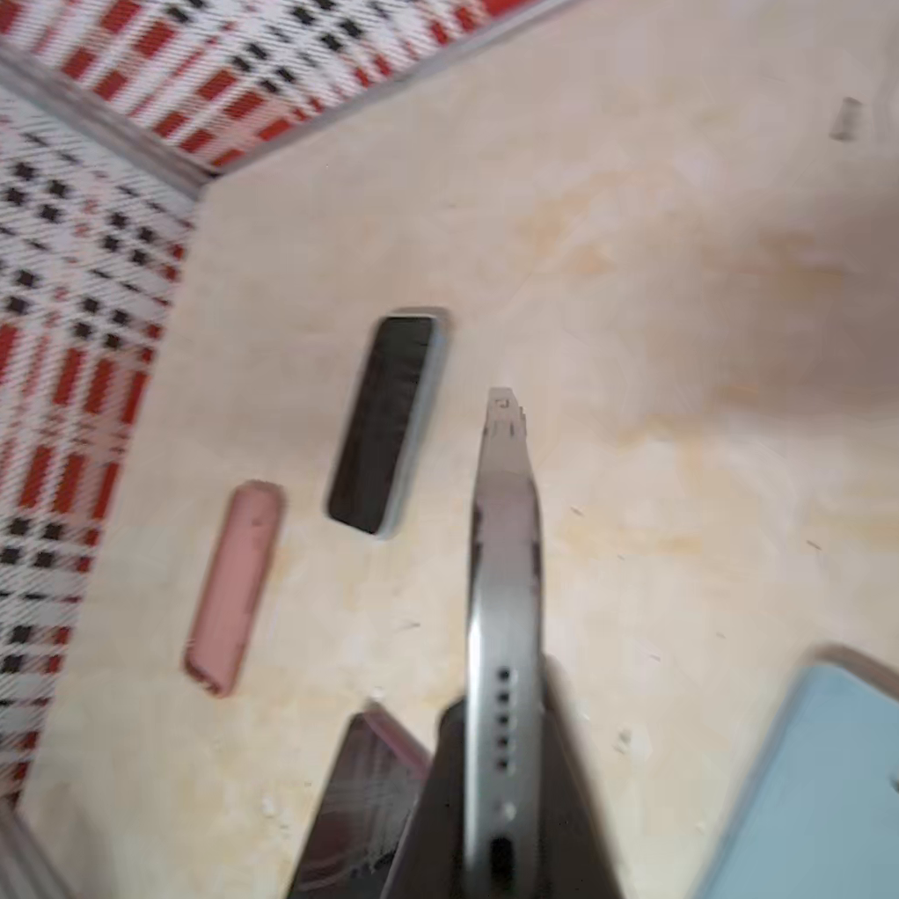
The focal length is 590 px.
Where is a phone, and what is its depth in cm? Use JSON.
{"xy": [409, 340], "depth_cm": 42.0}
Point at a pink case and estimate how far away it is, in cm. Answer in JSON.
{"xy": [239, 564], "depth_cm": 48.8}
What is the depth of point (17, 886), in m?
0.578
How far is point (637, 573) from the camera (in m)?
0.286
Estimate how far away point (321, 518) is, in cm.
44.7
